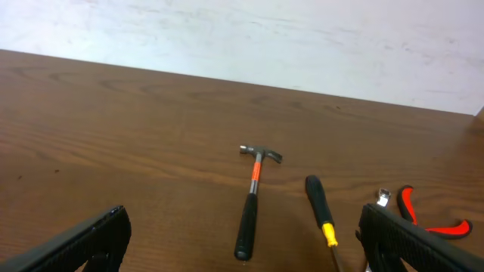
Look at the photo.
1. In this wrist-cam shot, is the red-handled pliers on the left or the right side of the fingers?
right
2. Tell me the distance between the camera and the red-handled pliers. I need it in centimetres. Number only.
28.8
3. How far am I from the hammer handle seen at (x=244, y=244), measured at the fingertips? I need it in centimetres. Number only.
17.3
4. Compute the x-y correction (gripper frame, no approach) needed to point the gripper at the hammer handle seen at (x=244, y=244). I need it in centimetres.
right by 0.4, down by 13.4
